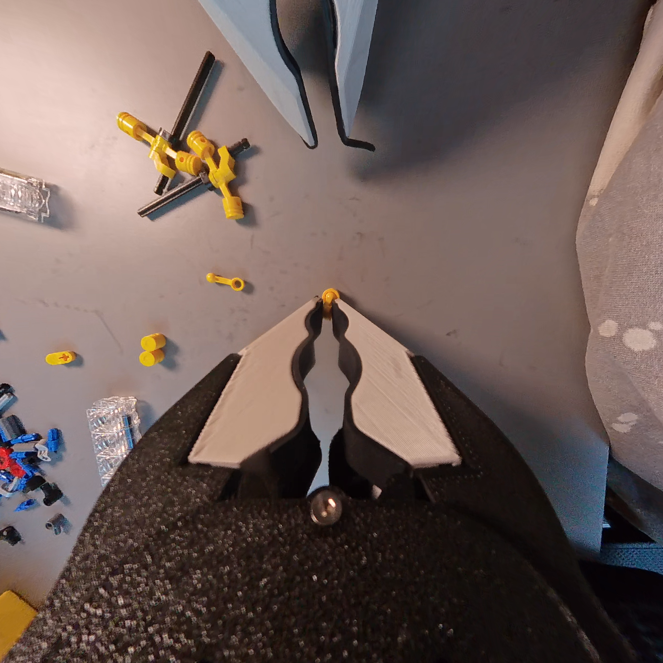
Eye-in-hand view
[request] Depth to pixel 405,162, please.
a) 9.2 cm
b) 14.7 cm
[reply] b
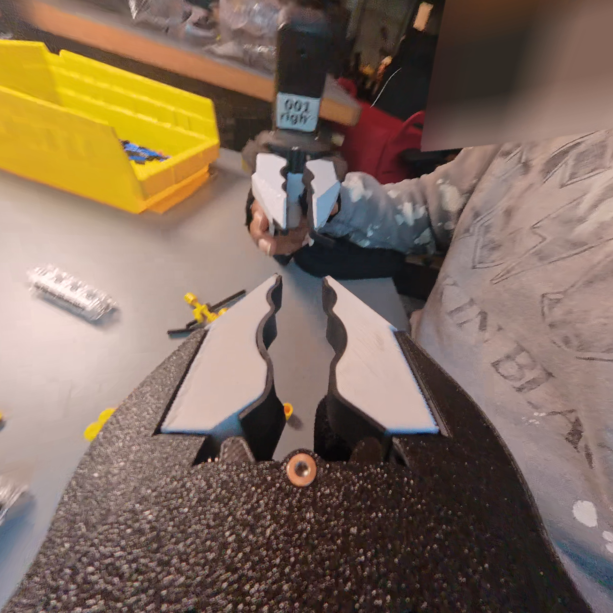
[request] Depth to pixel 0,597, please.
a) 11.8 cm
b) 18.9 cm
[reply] a
